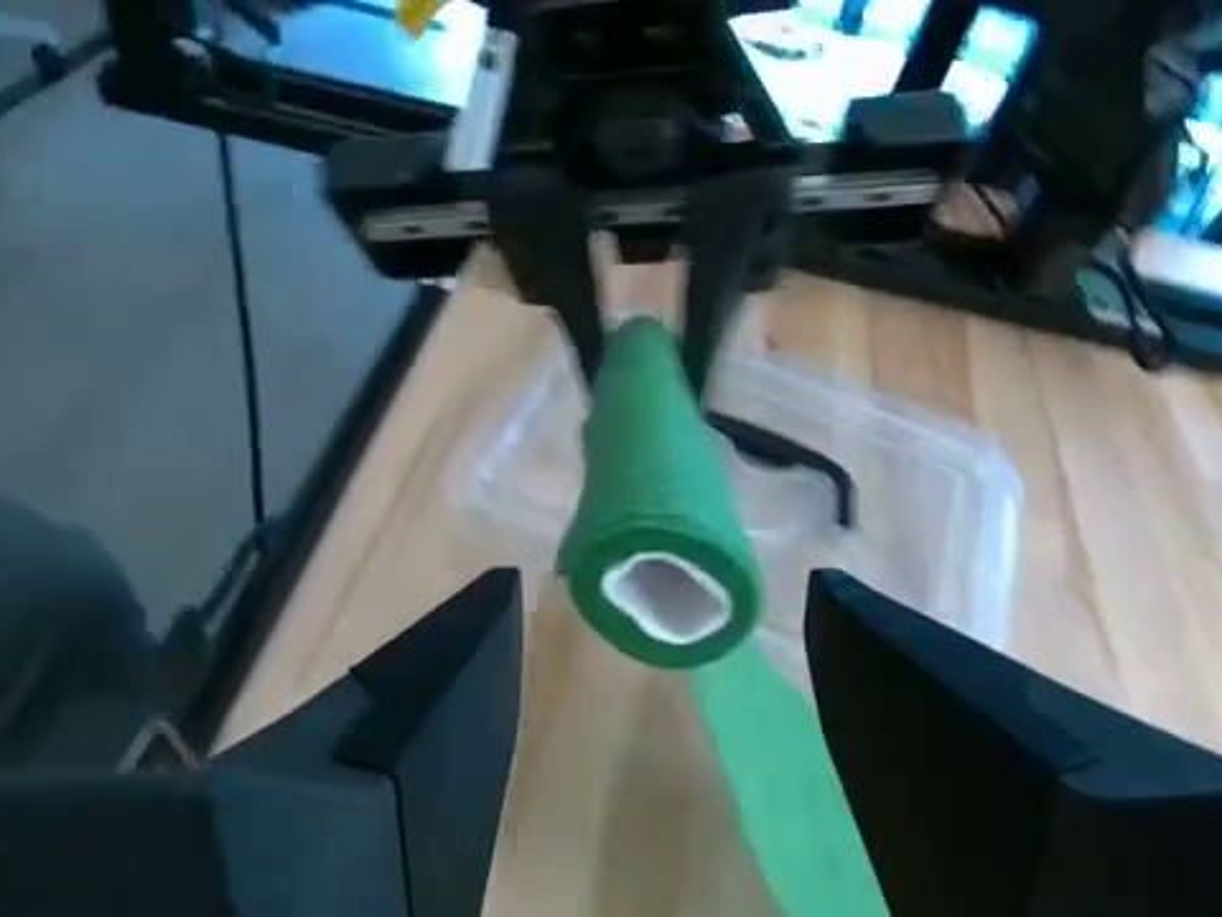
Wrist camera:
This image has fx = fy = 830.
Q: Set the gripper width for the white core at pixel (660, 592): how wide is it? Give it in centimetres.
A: 1.9 centimetres
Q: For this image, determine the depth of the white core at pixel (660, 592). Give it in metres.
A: 0.141 metres
